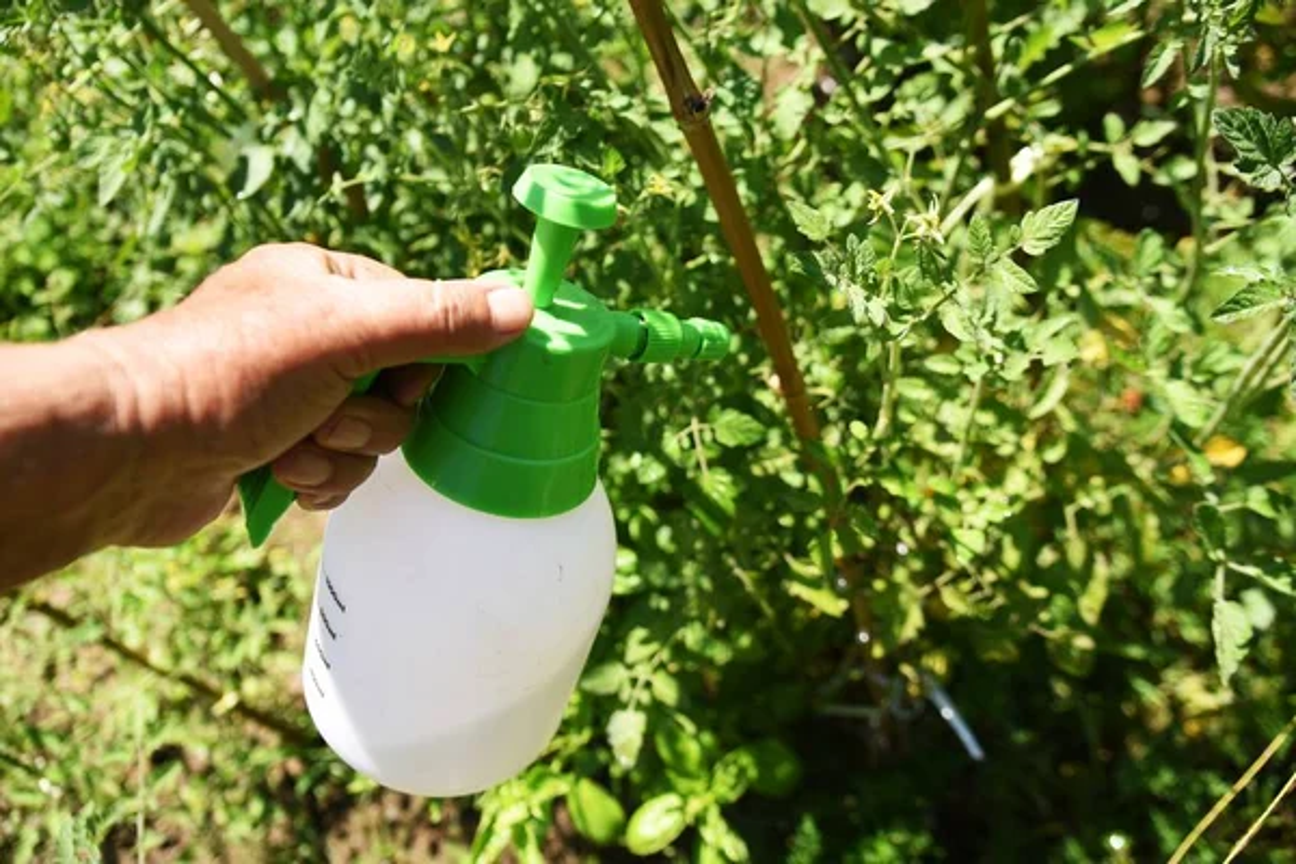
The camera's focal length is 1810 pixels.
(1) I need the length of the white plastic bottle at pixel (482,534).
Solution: 230 mm
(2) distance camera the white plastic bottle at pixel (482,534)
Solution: 646 mm
